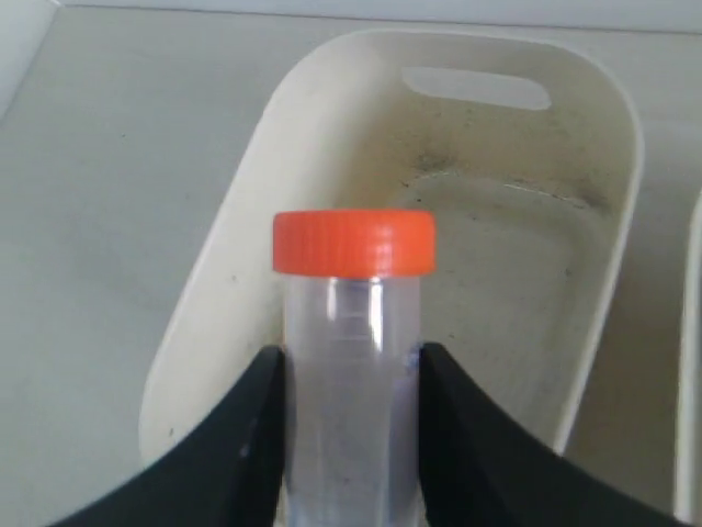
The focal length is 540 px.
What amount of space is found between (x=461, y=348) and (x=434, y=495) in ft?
0.900

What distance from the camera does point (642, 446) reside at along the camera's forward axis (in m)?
0.276

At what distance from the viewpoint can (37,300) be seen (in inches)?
21.28

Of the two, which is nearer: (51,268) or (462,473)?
(462,473)

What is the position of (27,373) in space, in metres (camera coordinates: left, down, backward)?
(0.301, 0.125, -0.511)

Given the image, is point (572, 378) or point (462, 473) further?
point (572, 378)

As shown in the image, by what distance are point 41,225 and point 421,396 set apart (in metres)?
0.590

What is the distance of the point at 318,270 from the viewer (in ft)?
0.306

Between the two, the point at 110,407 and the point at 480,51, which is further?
the point at 110,407

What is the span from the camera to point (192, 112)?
523 millimetres

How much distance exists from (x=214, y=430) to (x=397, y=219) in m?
0.044

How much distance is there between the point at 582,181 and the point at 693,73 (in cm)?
10.0

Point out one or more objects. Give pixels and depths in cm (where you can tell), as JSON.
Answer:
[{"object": "orange cap", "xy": [353, 243], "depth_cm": 9.2}, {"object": "clear capped tube", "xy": [351, 373]}]

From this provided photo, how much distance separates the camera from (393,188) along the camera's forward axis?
37.3 centimetres

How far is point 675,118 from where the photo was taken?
319 mm

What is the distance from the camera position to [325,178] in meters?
0.309

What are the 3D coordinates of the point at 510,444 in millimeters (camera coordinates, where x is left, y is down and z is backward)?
(-22, 28, -76)

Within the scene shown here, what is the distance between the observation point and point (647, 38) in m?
0.342
